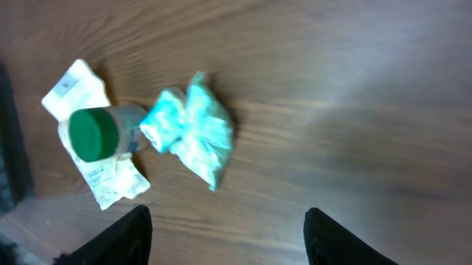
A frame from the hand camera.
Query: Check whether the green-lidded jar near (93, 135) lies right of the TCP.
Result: No
